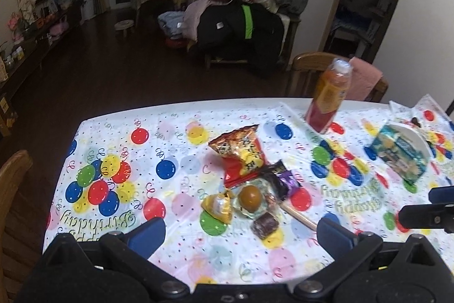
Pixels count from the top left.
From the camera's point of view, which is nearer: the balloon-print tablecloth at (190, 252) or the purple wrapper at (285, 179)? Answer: the balloon-print tablecloth
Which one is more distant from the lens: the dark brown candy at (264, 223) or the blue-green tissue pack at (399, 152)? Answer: the blue-green tissue pack
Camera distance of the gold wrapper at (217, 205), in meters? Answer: roughly 0.360 m
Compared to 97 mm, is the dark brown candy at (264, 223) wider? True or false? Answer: false
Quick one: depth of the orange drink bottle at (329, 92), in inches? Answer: roughly 18.2 in
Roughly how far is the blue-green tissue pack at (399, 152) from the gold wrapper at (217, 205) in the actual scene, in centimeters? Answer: roughly 44.3 cm
